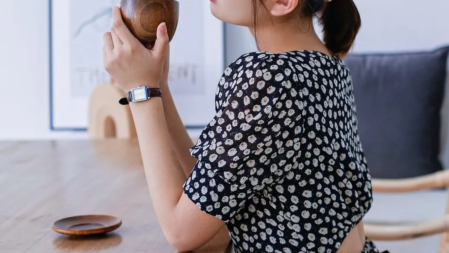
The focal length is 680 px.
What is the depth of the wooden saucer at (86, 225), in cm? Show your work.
Endpoints: (51, 227), (121, 222)
Physical size ~ 10.1 cm
Size in pixels = sqrt((121 - 51)**2 + (227 - 222)**2) = 70 px
Depth = focal length * physical size / size in pixels = 680 * 10.1 / 70 = 98.1 cm
